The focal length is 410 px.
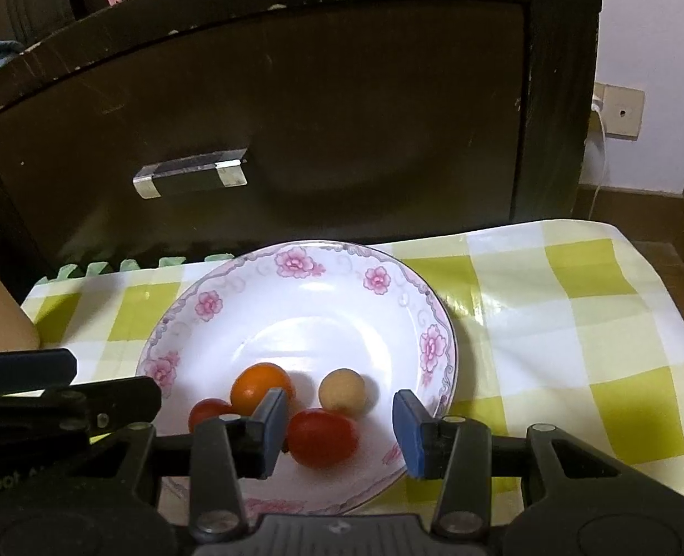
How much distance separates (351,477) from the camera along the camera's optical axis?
179 mm

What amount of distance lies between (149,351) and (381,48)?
0.227 meters

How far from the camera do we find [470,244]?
0.949 feet

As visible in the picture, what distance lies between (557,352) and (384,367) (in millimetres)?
104

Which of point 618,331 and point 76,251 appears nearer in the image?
point 618,331

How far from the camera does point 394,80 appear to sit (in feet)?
0.747

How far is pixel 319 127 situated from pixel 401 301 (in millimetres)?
121

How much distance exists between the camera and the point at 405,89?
0.756ft

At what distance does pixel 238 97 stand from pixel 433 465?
0.238 m

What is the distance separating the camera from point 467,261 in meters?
0.280

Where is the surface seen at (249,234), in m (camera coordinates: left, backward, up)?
(0.073, -0.321, 0.035)

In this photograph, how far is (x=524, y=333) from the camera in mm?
232

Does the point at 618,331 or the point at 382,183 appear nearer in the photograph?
the point at 618,331

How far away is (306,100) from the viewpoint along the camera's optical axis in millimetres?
243

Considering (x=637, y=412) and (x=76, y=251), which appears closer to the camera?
(x=637, y=412)

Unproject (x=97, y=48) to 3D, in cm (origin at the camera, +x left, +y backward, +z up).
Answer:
(16.5, -21.5, 16.0)

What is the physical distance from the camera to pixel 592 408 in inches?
7.51

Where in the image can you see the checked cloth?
[584, 317]
